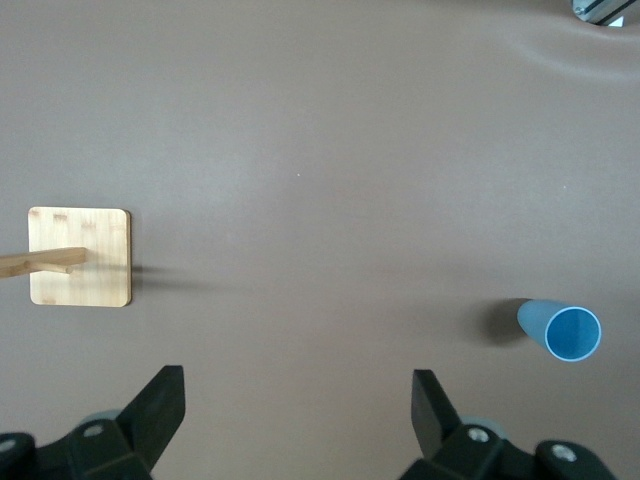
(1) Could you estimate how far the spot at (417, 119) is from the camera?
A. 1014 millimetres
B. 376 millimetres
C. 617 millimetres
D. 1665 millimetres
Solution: C
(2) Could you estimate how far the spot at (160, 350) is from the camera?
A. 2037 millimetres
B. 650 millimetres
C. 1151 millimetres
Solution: B
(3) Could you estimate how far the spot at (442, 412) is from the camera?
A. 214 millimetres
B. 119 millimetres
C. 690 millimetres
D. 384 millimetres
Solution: B
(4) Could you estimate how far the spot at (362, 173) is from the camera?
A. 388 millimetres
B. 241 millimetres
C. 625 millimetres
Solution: C
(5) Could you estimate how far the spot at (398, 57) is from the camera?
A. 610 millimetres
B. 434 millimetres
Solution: A
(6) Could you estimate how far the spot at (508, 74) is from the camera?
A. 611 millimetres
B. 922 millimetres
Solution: A
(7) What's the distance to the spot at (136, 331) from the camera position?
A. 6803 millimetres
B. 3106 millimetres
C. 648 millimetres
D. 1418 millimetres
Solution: C
